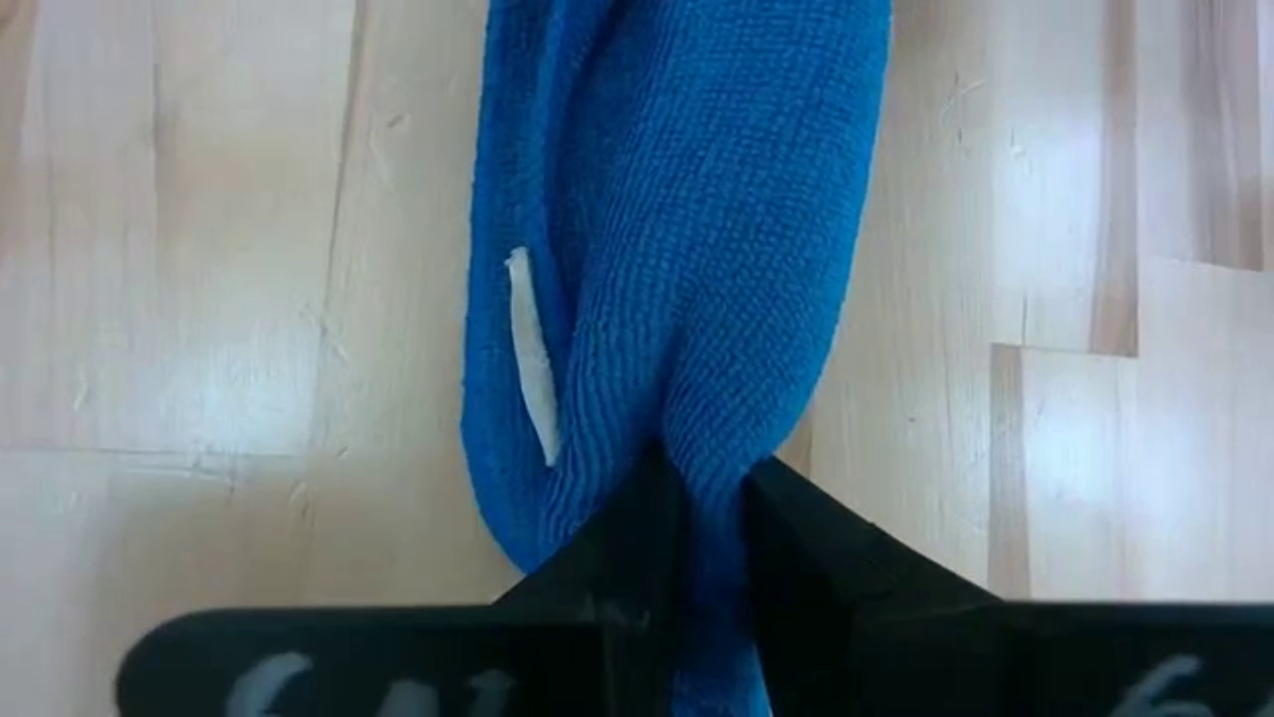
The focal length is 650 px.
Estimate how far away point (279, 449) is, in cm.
9.9
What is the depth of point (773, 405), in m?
0.091
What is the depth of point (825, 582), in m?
0.064
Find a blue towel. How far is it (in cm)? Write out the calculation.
Pixel: (685, 259)
Opposite edges: (466, 330), (825, 362)
Span in pixels = sqrt((825 - 466)^2 + (362 - 330)^2) = 360 px
True span: about 5.4 cm
Depth = focal length * true span / span in pixels = 650 * 5.4 / 360 = 9.8 cm
